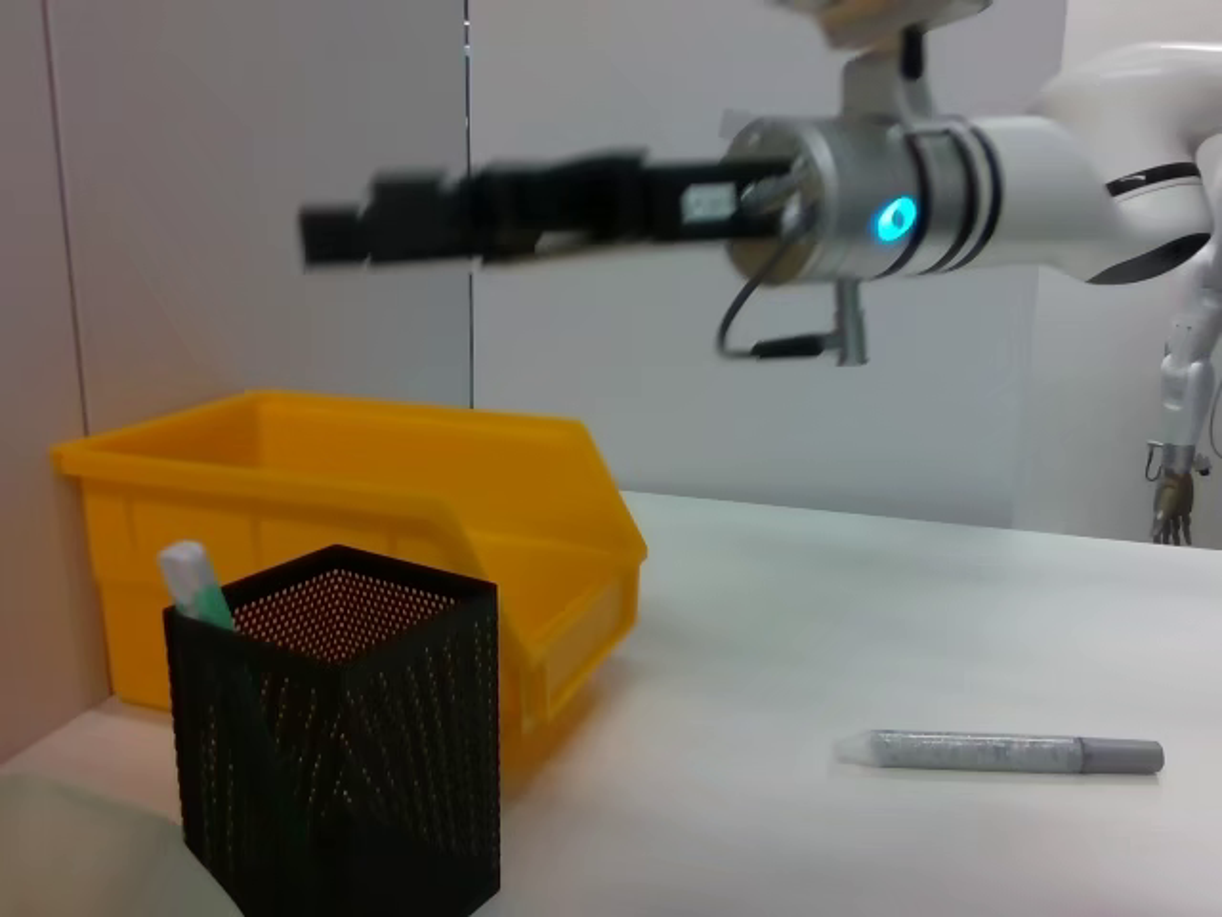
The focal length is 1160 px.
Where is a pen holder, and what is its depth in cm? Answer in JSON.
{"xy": [346, 747], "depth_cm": 31.6}
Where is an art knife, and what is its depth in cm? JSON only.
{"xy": [1003, 755], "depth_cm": 47.4}
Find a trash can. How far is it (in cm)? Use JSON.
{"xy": [384, 497], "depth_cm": 43.3}
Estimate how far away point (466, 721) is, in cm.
36.1
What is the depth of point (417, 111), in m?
0.768
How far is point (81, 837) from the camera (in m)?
0.341
